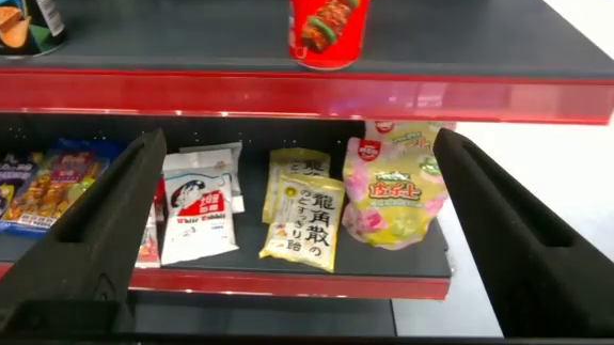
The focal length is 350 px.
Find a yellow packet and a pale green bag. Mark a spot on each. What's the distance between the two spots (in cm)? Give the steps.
Yellow packet: pixel (305, 217), depth ≈ 64.5 cm
Pale green bag: pixel (395, 190), depth ≈ 55.8 cm
Offset in the image plane ≈ 14.6 cm
Depth offset = 64.5 - 55.8 = 8.7 cm
Straight-line distance = √(offset in the image plane² + depth offset²) = √(14.6² + 8.7²) = 17.0 cm
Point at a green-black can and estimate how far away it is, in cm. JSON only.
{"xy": [5, 4], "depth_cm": 28.8}
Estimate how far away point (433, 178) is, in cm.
53.5
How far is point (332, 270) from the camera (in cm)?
59.6
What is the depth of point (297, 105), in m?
0.310
